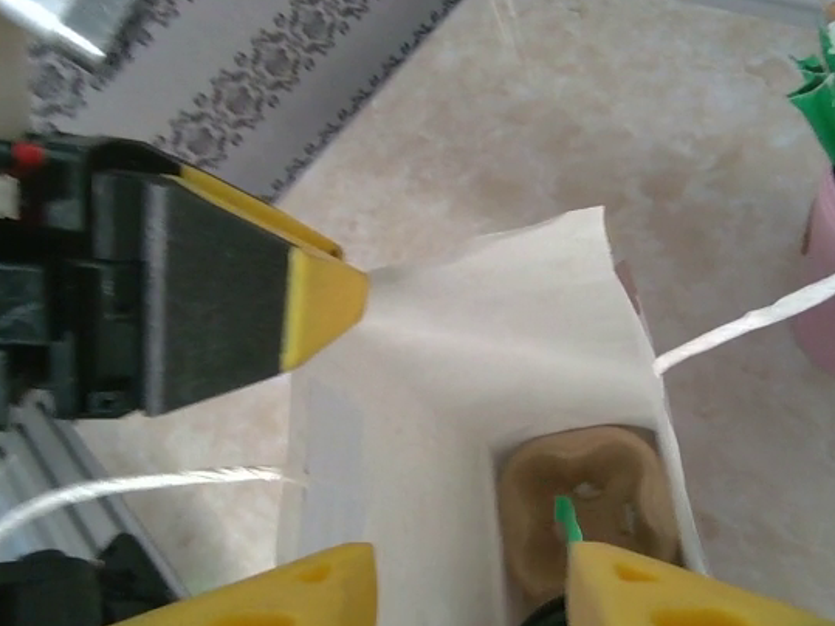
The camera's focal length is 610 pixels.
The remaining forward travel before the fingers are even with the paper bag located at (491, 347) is 0.170 meters.
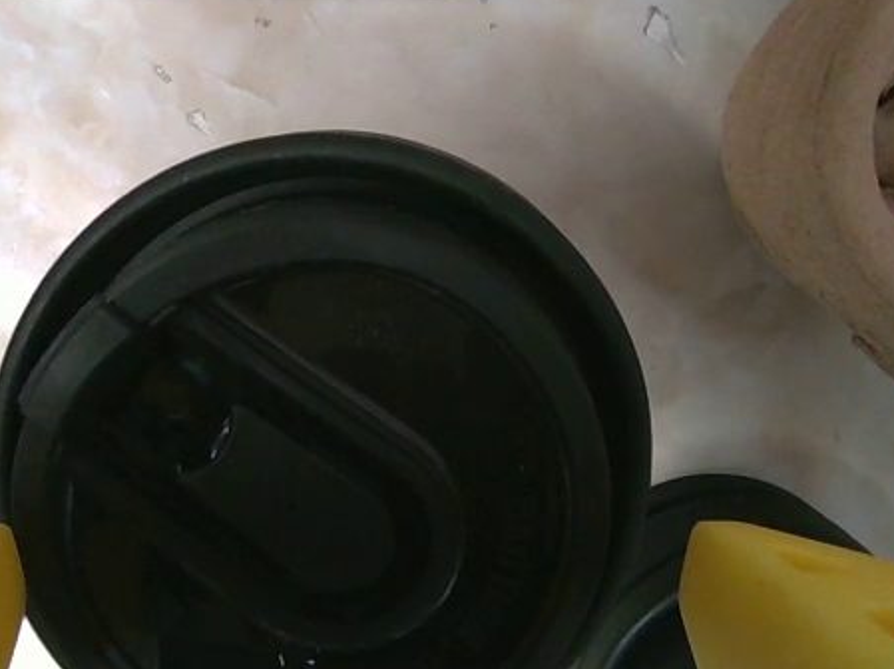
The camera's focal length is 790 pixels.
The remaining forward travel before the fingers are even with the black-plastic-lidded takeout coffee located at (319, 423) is 0.009 meters.
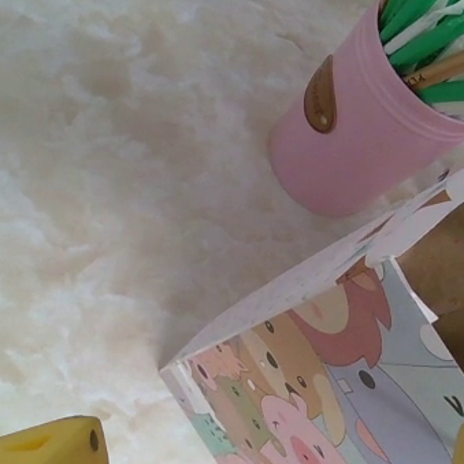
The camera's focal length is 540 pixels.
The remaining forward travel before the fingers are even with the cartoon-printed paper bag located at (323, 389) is 0.071 meters.
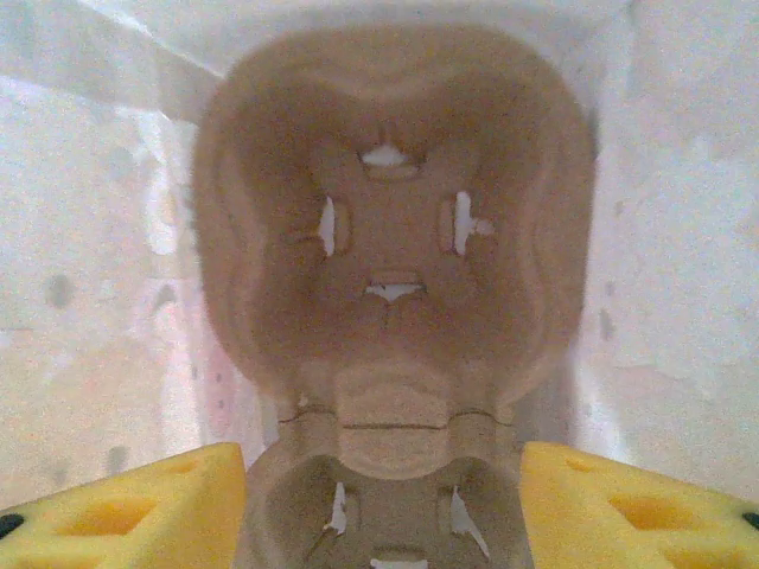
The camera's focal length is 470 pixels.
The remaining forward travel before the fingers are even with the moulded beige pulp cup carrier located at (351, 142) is 0.081 meters.
